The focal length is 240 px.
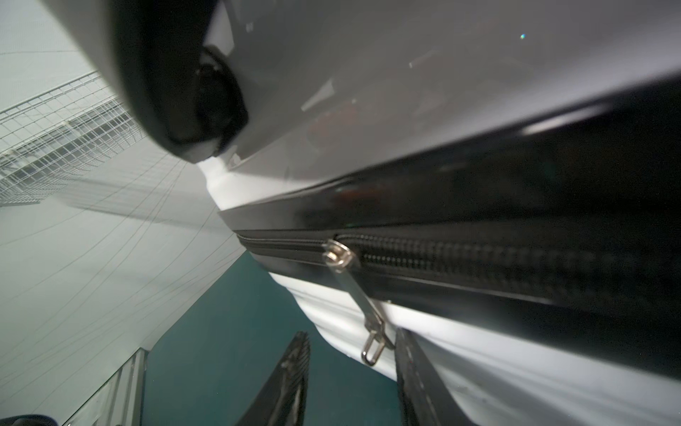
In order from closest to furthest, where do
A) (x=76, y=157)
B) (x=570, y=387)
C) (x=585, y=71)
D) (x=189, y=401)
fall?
(x=585, y=71) < (x=570, y=387) < (x=189, y=401) < (x=76, y=157)

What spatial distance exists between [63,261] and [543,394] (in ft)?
2.308

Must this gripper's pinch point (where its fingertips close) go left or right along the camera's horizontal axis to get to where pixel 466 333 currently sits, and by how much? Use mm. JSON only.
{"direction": "right", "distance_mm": 34}

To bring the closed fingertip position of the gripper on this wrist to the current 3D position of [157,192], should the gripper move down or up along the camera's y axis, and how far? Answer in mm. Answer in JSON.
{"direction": "up", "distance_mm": 88}

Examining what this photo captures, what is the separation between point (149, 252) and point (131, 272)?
0.164 ft

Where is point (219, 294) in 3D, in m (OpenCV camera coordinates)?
(-0.263, 0.169, 0.516)

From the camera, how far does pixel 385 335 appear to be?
97mm

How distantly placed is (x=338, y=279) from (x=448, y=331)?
0.041 m

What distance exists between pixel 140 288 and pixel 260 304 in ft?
1.041

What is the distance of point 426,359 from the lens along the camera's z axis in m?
0.078

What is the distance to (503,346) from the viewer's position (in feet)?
0.230

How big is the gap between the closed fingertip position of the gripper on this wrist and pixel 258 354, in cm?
29.0

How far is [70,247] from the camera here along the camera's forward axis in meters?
0.456

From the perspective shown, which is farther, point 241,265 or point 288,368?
point 241,265

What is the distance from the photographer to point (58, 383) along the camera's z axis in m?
0.450

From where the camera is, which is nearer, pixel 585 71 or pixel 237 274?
pixel 585 71

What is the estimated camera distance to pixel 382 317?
0.094 meters

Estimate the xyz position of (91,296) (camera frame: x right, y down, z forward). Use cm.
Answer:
(-50.0, 16.0, 47.7)

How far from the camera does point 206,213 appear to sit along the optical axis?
0.575 meters

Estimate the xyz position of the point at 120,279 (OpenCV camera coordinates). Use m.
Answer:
(-0.461, 0.134, 0.497)

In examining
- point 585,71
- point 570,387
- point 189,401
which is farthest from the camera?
point 189,401

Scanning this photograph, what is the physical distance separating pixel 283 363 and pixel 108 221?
23.67 inches

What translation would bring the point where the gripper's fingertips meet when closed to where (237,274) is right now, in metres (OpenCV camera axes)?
(-0.238, 0.083, 0.444)

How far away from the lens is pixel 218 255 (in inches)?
23.50

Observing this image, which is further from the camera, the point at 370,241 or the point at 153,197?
the point at 153,197

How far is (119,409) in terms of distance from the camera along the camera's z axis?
39.0cm

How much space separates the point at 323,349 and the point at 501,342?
24.4 cm
